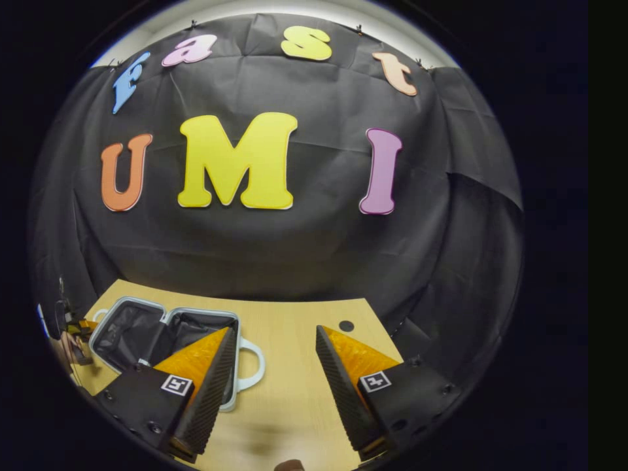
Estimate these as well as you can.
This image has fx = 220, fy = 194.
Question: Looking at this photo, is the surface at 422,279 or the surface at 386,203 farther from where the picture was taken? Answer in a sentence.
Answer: The more distant is the surface at 422,279.

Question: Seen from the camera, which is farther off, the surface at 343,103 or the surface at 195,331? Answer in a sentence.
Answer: It's the surface at 343,103.

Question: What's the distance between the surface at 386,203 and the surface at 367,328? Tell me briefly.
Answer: About 48.2 centimetres, straight-line.

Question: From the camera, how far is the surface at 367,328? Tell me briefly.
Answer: 64.1 centimetres or so.

